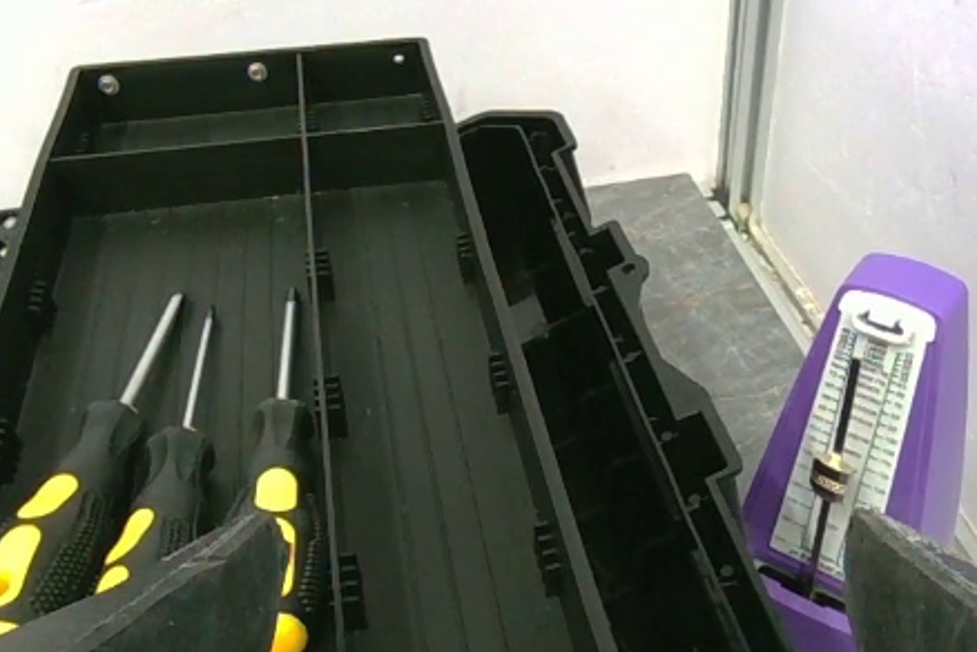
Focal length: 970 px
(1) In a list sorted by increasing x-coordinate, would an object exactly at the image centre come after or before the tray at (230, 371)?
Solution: after
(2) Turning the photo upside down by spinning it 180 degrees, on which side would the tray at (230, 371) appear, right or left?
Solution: right
